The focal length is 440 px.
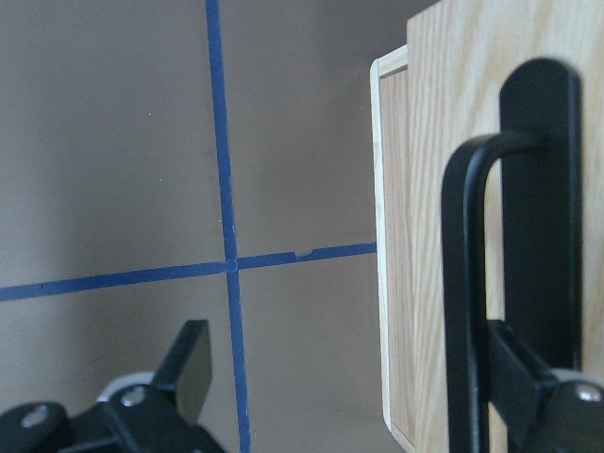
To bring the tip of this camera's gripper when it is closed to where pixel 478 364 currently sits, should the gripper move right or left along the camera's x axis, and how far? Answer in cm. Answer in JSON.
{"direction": "right", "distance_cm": 4.1}

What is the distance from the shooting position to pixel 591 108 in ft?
0.456

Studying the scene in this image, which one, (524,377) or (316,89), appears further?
(316,89)

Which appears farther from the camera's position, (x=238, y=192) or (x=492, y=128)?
(x=238, y=192)

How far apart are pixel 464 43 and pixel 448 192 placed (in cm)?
9.3

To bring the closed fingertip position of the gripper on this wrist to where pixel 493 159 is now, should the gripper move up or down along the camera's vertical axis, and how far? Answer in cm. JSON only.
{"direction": "up", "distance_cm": 5.8}

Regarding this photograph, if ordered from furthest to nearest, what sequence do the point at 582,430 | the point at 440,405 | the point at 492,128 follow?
the point at 440,405, the point at 492,128, the point at 582,430

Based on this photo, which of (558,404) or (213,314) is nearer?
(558,404)

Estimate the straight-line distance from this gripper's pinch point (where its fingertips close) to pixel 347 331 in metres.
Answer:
0.253

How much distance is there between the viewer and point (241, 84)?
0.345 meters

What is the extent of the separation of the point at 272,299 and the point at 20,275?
0.617 ft

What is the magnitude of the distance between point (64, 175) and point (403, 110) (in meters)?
0.251

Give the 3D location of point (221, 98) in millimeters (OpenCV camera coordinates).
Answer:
(-68, -98, 342)

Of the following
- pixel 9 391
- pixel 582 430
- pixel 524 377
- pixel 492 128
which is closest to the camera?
pixel 582 430

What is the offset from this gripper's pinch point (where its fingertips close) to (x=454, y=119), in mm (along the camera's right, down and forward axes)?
(56, -88, 46)

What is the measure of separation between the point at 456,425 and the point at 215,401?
280 millimetres

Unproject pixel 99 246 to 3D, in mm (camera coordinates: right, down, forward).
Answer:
(-157, 16, 329)

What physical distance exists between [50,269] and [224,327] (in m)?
0.137

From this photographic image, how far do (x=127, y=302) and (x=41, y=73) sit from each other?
0.573ft

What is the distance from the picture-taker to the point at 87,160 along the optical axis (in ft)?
1.047

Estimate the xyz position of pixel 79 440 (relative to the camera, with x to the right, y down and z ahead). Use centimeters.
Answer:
(-4.9, 4.6, 9.4)

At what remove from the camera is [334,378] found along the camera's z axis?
1.332ft

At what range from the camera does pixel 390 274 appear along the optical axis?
1.245ft

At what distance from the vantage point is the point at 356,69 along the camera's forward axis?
0.372 metres

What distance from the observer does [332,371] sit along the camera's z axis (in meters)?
0.404

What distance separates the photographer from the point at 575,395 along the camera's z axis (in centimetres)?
9.9

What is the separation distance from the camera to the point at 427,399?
0.835ft
